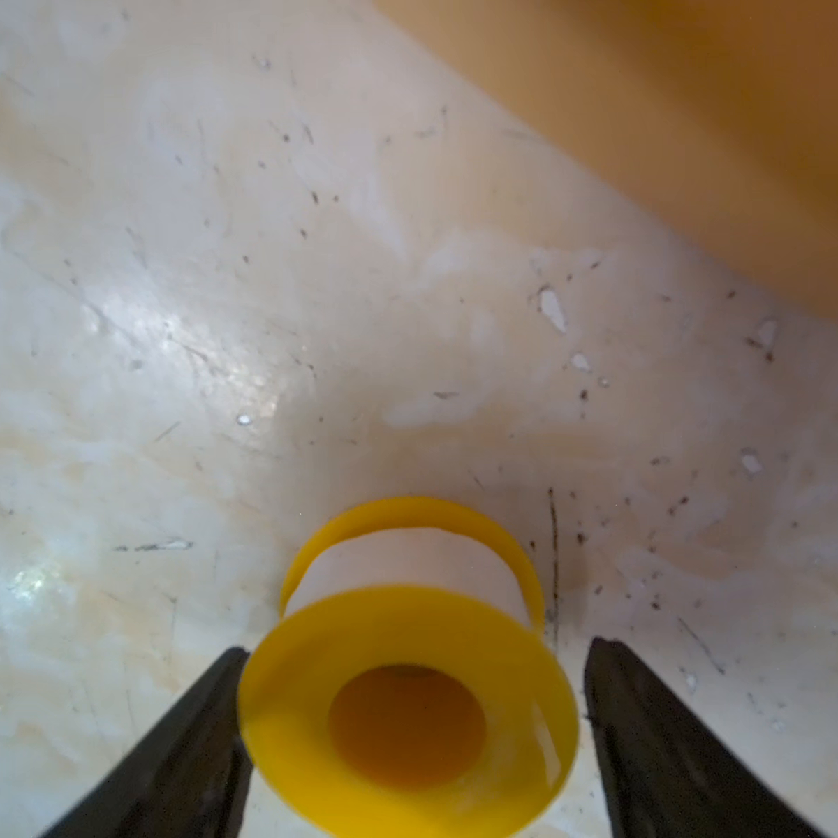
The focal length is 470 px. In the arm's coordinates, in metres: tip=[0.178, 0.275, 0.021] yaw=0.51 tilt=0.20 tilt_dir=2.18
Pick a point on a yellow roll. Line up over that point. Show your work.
Yellow roll: pixel (427, 766)
Where the gripper would land: (427, 672)
Offset right in the picture ≈ 0.000 m
Offset up in the picture ≈ -0.006 m
Picture right, in the arm's axes = (cos(yaw), sin(yaw)) = (cos(0.51), sin(0.51)) = (0.873, 0.488)
Picture up, in the arm's axes = (-sin(yaw), cos(yaw)) = (-0.488, 0.873)
Move = offset right * picture right + offset up * picture up = 0.000 * (0.873, 0.488) + (-0.006) * (-0.488, 0.873) = (0.003, -0.005) m
New position = tip + move = (0.178, 0.275) + (0.003, -0.005) = (0.181, 0.270) m
Distance to move = sqrt(0.003^2 + (-0.005)^2) = 0.006 m
Already lined up (within 0.02 m)? 0.006 < 0.02, so yes
